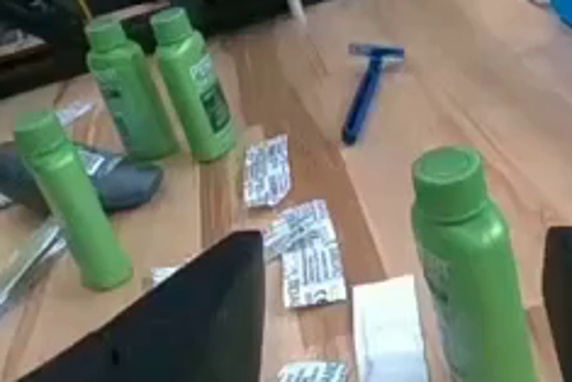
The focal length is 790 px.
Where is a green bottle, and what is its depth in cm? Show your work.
Location: (458, 222)
Opposite edges: (432, 292), (515, 273)
Size in pixels = sqrt((515 - 432)^2 + (292 - 273)^2) = 85 px
True size ≈ 2.8 cm
Depth = focal length * true size / size in pixels = 790 * 2.8 / 85 = 26.0 cm
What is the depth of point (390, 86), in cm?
54.8
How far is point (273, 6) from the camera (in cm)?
73.4
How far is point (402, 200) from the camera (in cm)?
42.3
